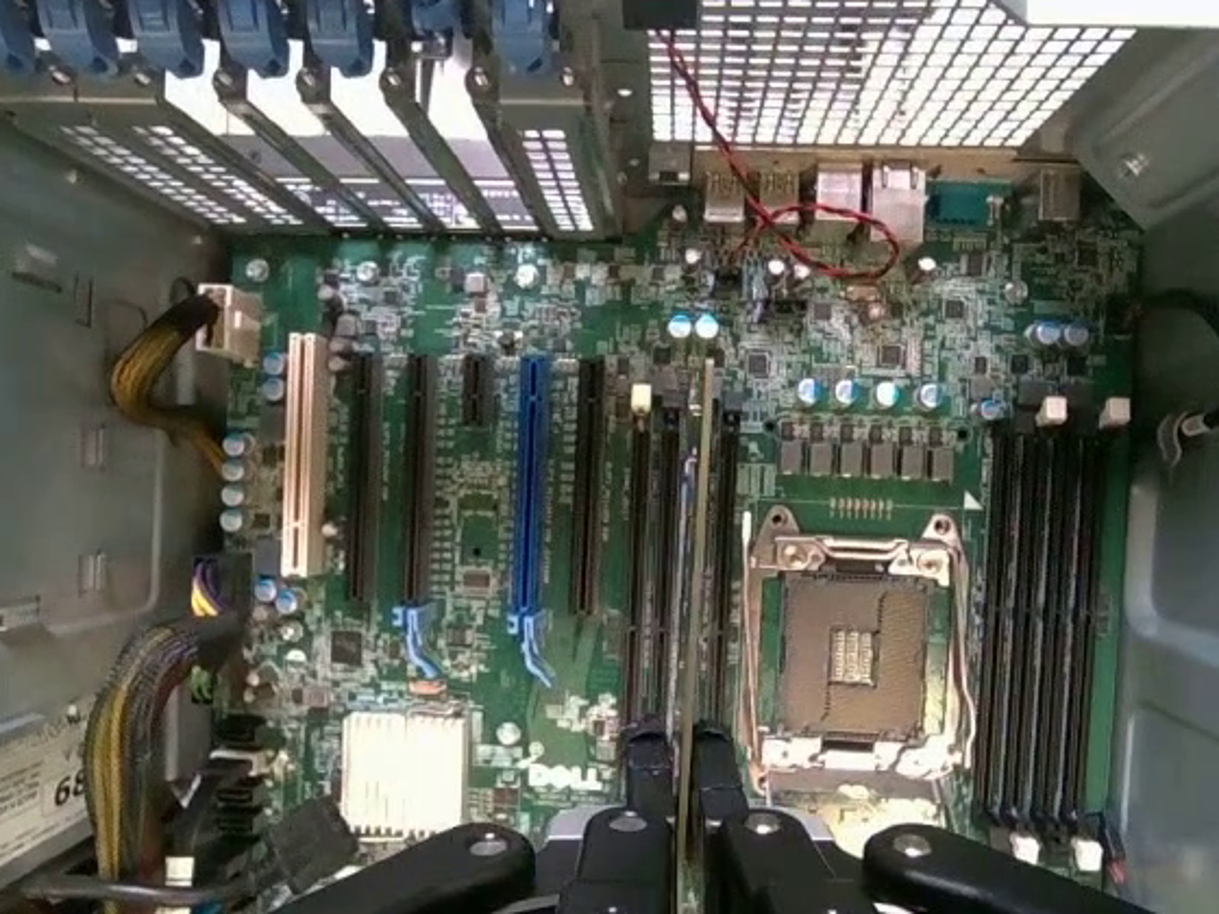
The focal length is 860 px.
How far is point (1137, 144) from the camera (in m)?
0.22
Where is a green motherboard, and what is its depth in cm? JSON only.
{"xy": [867, 394], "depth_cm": 29.8}
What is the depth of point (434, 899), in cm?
9.1
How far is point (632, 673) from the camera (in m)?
0.30
